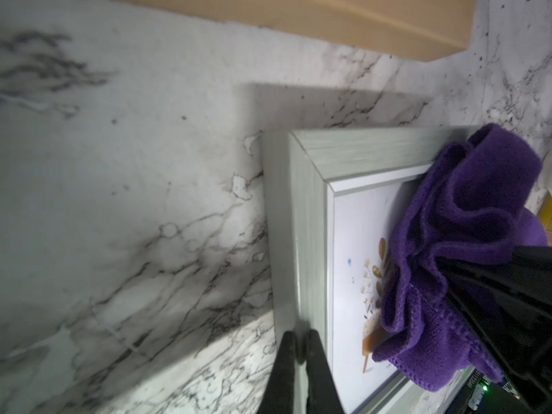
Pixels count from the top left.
Find the depth of point 496,145. [mm]
Answer:
about 97 millimeters
what is distance of the cloth seen at 464,230 to the camera
[mm]
Answer:
about 101 millimeters
Tell me whether point 105,320 is closer to the camera than point 357,350. True or false?
Answer:
true
